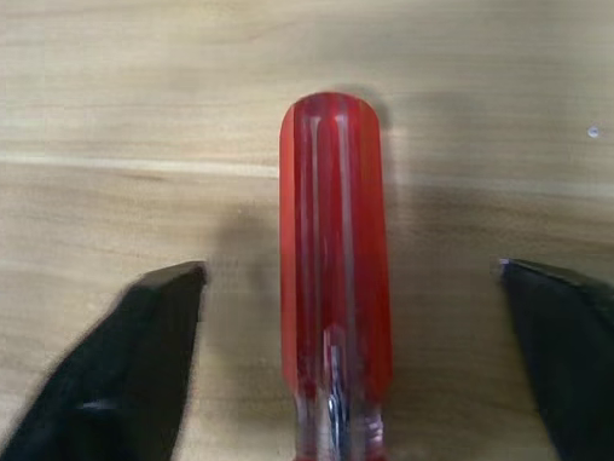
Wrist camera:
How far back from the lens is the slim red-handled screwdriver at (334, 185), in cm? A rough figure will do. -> 11
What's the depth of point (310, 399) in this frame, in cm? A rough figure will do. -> 9
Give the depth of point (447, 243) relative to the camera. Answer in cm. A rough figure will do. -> 11
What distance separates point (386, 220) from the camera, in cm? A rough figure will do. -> 11
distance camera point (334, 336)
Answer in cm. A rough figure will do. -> 10
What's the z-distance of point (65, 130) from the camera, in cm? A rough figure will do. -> 14
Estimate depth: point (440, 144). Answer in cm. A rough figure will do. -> 12
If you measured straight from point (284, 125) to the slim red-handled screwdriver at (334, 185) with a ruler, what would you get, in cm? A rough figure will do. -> 2
